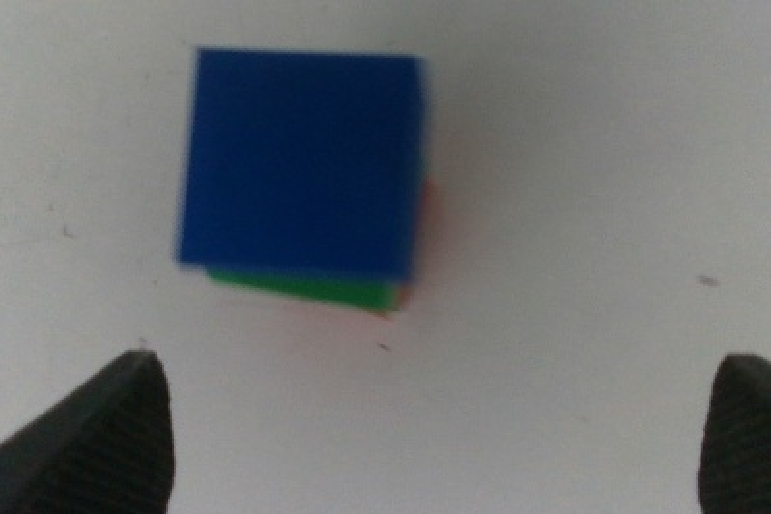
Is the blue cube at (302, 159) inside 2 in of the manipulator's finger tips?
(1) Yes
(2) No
2
